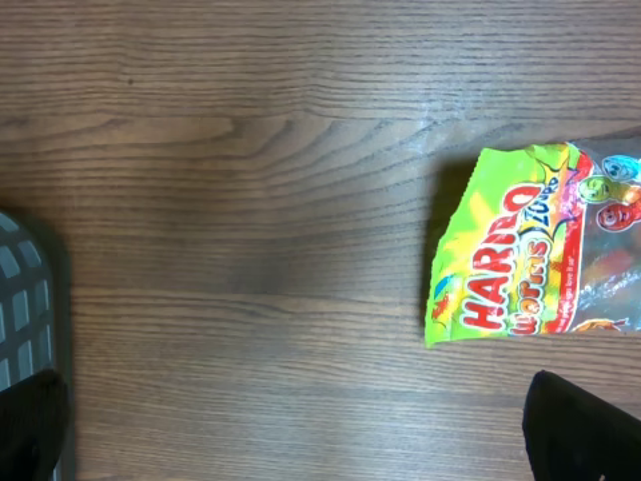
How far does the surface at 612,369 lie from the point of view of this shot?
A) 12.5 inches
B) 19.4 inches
A)
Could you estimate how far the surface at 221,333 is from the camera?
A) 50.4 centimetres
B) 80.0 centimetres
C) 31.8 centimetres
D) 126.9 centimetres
C)
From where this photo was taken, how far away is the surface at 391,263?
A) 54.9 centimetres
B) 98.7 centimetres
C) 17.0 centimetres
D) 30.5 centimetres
D)
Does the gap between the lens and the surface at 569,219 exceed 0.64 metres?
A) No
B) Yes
A)
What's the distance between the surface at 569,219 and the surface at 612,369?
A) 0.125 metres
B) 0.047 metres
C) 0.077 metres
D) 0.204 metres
A)
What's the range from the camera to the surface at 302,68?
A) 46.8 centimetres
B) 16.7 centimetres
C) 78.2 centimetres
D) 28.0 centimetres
D)
